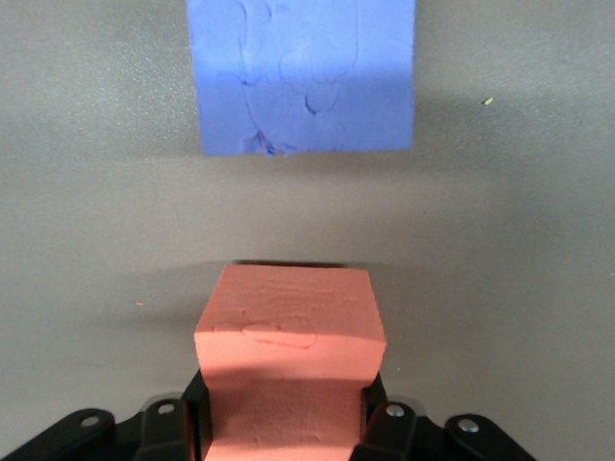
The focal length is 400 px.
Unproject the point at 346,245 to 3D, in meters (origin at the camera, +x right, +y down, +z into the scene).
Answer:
(0.018, 0.007, 0.186)

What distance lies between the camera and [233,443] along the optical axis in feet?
0.44

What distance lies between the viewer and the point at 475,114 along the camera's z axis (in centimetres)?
17.1

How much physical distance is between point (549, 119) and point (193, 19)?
0.498ft

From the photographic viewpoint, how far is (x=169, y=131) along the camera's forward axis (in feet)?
0.56

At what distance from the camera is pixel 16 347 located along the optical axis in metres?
0.20

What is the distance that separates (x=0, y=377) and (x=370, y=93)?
0.739ft

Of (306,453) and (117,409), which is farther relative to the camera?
(117,409)

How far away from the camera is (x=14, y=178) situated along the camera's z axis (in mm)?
173

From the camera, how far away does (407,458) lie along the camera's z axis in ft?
0.30

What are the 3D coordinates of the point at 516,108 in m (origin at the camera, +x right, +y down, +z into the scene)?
(0.090, -0.053, 0.170)

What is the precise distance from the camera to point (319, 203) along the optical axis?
180 mm

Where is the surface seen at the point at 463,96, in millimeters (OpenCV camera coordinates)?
(67, -57, 169)

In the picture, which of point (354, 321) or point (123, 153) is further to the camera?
point (123, 153)

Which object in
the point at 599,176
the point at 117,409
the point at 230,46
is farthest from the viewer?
the point at 117,409

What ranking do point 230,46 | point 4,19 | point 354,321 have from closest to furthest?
point 230,46
point 354,321
point 4,19

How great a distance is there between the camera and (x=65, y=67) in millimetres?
161

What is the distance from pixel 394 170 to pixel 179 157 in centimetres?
9.4

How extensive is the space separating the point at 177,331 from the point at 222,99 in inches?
5.03

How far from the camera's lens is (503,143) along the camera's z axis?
0.572 ft

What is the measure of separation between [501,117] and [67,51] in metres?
0.18

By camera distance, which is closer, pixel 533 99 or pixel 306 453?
pixel 306 453

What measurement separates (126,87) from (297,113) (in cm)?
9.1
